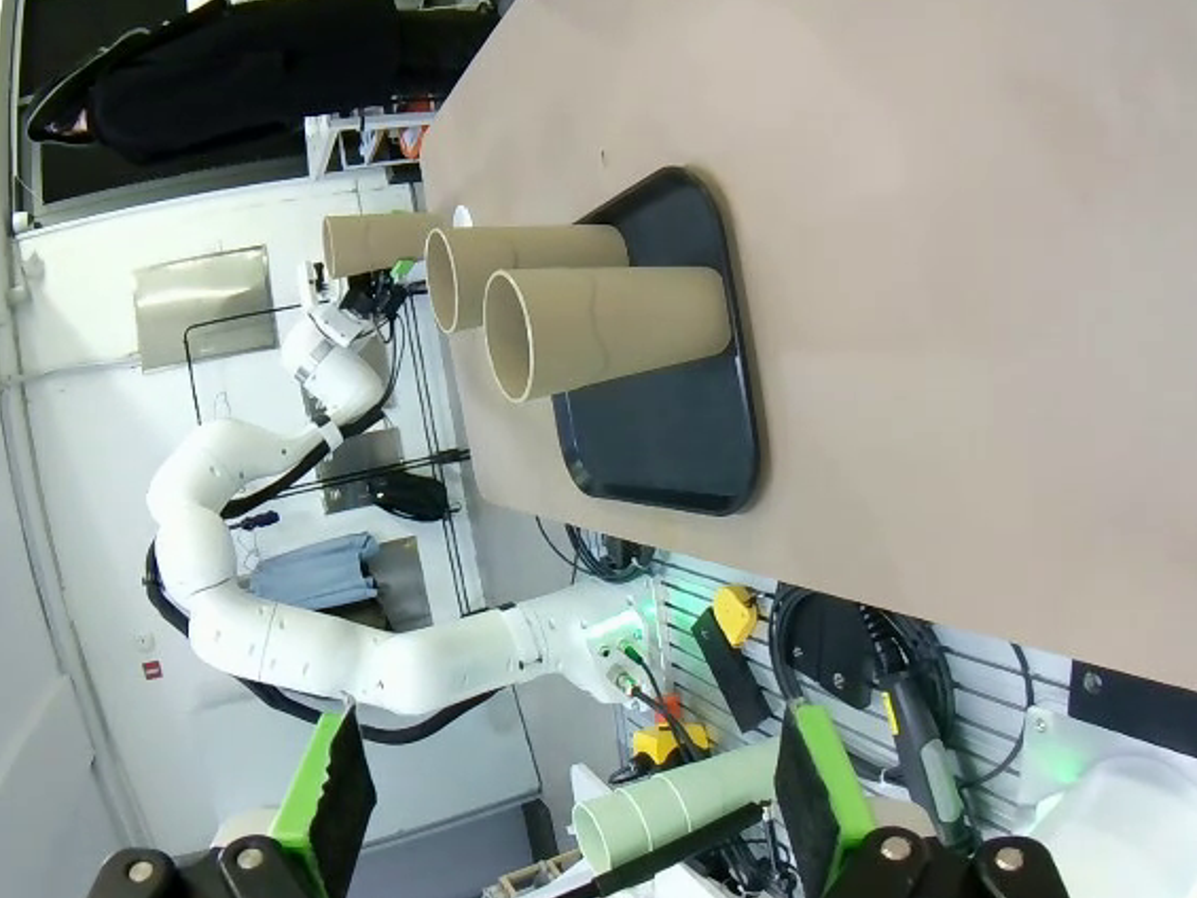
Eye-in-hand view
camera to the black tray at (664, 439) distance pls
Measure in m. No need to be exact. 0.65m
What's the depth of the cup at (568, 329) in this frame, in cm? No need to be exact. 46cm
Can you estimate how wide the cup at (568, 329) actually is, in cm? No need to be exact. 7cm
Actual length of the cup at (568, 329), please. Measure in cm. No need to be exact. 17cm
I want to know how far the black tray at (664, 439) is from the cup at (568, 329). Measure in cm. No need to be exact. 21cm
